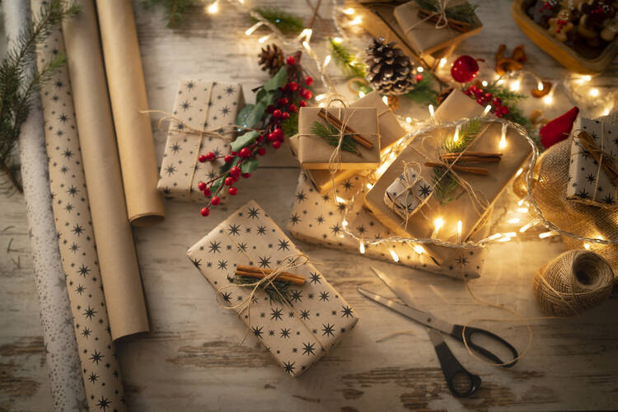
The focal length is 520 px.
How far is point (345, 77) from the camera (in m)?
0.765
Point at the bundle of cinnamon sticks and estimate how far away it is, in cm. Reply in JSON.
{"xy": [266, 272], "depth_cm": 64.1}
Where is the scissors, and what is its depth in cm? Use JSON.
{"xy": [443, 353], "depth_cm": 66.7}
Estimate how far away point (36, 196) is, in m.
0.686
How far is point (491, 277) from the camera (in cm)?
70.6
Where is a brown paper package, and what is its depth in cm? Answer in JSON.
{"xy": [477, 182], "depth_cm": 64.3}
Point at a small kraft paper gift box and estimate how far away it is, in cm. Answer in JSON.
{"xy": [276, 301], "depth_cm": 63.5}
